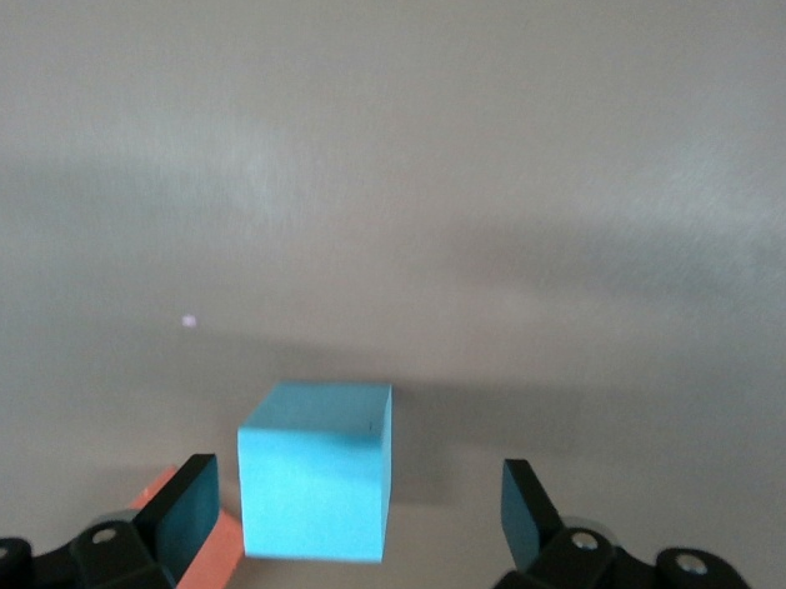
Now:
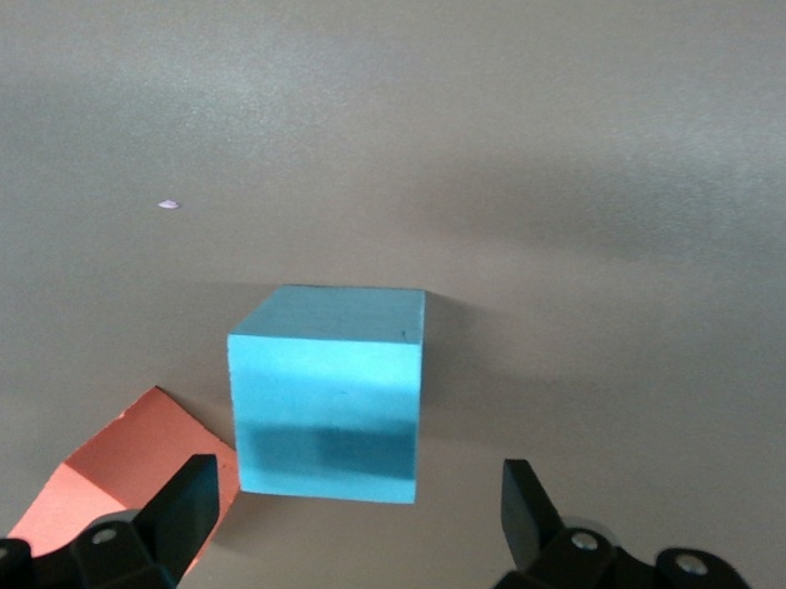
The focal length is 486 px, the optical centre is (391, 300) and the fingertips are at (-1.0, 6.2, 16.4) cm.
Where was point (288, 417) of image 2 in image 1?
[281, 495]
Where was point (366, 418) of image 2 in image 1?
[341, 494]
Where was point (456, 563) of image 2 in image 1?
out of view
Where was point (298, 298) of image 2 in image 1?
[291, 395]
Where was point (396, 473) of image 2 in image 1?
[367, 539]
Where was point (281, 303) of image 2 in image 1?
[278, 400]
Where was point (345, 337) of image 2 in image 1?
[325, 428]
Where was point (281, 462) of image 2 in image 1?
[276, 532]
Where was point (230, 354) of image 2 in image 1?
[239, 444]
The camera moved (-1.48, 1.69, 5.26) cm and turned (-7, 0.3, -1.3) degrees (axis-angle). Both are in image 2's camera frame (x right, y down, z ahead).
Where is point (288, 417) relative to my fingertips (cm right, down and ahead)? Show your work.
In image 1: (281, 495)
Lens distortion: small
Without the rotation = (281, 495) rotated by (7, -0.3, 1.3) degrees = (279, 427)
Disparity in y = 427 − 417 = 10 px
Pixels from centre = 427 − 300 = 127 px
Depth = (focal length × move down − pixels from centre × move ahead) / disparity = (486 × 1.69 − 127 × 5.26) / 10 = (821.34 − 668.02) / 10 = 153.32 / 10 = 15.3 cm
Right of the camera = (x − centre x) × depth / focal length = (288 − 391) × 15.3 / 486 = -3.2 cm
Down from the camera = (y − centre y) × depth / focal length = (417 − 300) × 15.3 / 486 = 3.7 cm
From the fingertips = (right, down, depth) − fingertips = (-3.2, 3.7, 15.3) − (-1.0, 6.2, 16.4) = (-2.2, -2.5, -1.1) cm
If I closed now, would that point be between the fingertips? no
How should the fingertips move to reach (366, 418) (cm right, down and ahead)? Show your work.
In image 1: (341, 494)
Lens distortion: small
Without the rotation = (341, 494) rotated by (7, -0.3, 1.3) degrees = (337, 427)
Disparity in x = 337 − 366 = -29 px
Pixels from centre = 337 − 391 = -54 px
Depth = (focal length × move right − pixels from centre × move ahead) / disparity = (486 × (-1.48) − (-54) × 5.26) / (-29) = (-719.28 − (-284.04)) / (-29) = -435.24 / (-29) = 15.0 cm
Right of the camera = (x − centre x) × depth / focal length = (366 − 391) × 15.0 / 486 = -0.8 cm
Down from the camera = (y − centre y) × depth / focal length = (418 − 300) × 15.0 / 486 = 3.6 cm
From the fingertips = (right, down, depth) − fingertips = (-0.8, 3.6, 15.0) − (-1.0, 6.2, 16.4) = (0.2, -2.6, -1.4) cm
If I closed now, would that point be between the fingertips? no
